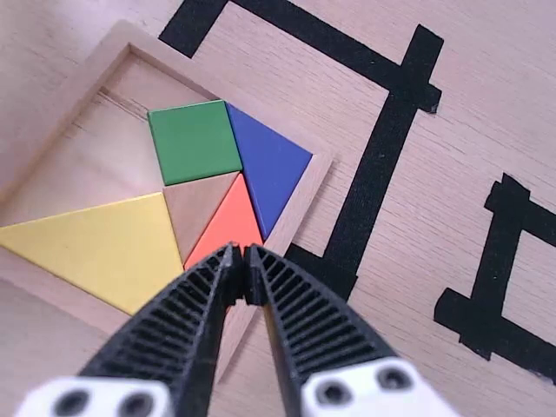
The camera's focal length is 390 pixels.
**How far away from the viewer does the orange triangle at (230, 228) sit? Measure in centimetres. Number only.**
17.3

**Report the depth value at the green square at (194, 141). Measure in centimetres. Number only.**
17.9

**farther from camera: pixel (315, 304) or the tray at (104, 78)?**
tray at (104, 78)

**depth check: pixel (524, 282) beyond the plain wood triangle at (198, 208)? Write 1 for yes and 0 for no.**
1

**What's the range from the camera to the large yellow triangle at (100, 243)? Measure in centimetres. Number only.**
16.0

**In this picture, how far from the camera is pixel (57, 36)? Measure in centimetres. Number only.**
18.5

